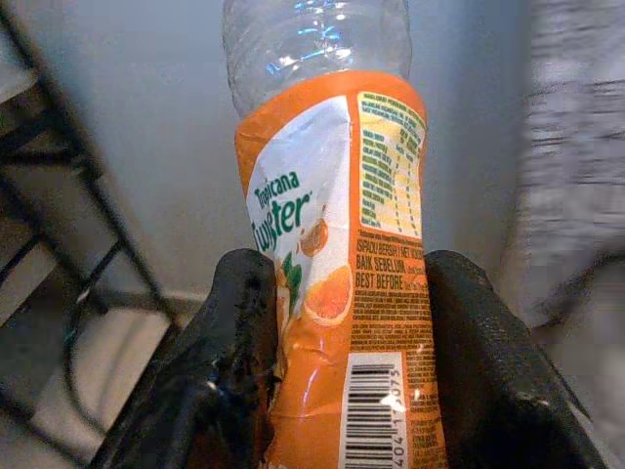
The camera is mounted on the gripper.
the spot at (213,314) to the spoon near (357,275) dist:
Not in the image.
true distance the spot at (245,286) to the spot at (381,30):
7.3 cm.
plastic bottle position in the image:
(336,263)
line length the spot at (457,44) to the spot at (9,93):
57.0 cm.
